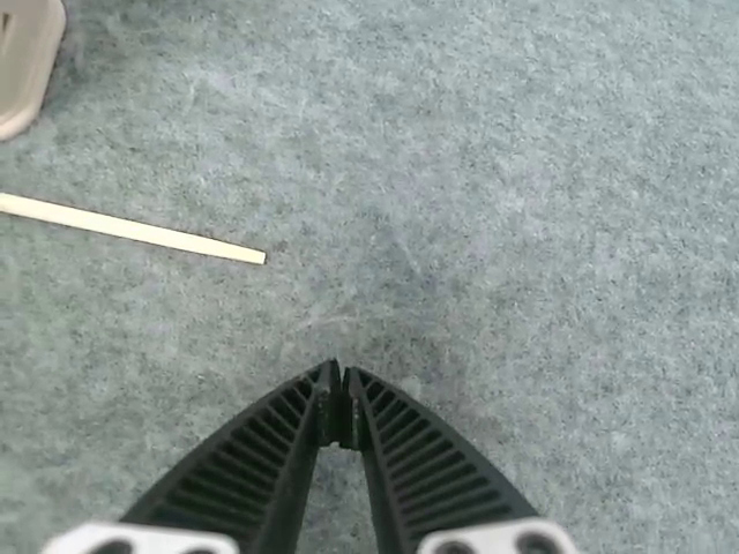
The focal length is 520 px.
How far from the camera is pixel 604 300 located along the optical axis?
9.42 inches

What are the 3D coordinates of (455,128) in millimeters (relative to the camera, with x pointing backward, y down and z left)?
(-243, -70, -35)

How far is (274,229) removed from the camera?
189 millimetres

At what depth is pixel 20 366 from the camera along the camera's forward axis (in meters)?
0.148

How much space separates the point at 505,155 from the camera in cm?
24.9

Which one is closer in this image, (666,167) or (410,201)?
(410,201)

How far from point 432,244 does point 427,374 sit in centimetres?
5.4

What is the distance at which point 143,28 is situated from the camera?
200 millimetres

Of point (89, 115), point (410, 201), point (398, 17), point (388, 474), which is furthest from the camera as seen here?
point (398, 17)

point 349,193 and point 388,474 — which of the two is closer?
point 388,474

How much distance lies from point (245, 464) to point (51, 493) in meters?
0.085

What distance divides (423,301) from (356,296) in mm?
28

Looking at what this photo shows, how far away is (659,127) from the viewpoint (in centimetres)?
30.1

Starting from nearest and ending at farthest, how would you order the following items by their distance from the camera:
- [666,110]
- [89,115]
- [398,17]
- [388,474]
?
[388,474]
[89,115]
[398,17]
[666,110]

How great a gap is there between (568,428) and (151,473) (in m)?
0.153

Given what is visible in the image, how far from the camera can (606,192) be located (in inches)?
10.44

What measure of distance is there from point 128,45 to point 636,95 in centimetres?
26.6

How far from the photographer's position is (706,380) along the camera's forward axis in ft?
0.805

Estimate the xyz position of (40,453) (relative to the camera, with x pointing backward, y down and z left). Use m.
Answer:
(-0.142, 0.048, 0.093)

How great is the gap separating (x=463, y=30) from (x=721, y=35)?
0.732ft

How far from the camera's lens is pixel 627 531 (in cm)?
20.2

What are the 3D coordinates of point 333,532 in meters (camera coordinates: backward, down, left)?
(-0.160, 0.078, 0.015)

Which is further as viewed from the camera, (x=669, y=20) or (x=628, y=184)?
(x=669, y=20)
